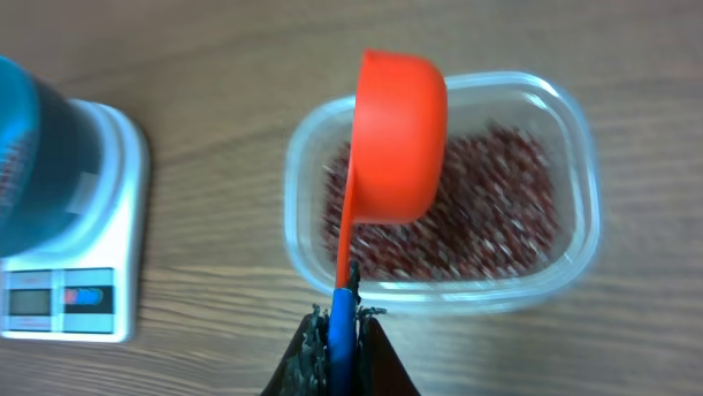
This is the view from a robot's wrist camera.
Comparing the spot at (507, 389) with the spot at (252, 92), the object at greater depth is the spot at (252, 92).
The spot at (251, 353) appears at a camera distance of 28 cm.
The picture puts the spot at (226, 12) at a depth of 37 cm.
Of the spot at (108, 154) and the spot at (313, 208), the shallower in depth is the spot at (313, 208).
